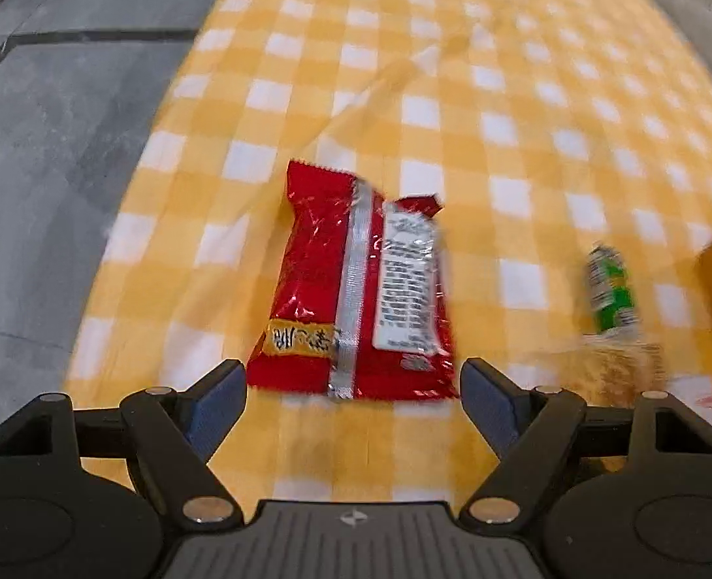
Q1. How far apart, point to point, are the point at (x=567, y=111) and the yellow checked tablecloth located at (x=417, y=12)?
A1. 0.163 m.

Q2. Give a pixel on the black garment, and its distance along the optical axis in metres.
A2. I don't see the black garment anywhere in the frame.

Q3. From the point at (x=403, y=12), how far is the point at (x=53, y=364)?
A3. 0.619 m.

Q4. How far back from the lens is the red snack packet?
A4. 0.211 m.

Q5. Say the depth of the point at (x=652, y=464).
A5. 0.066 m.

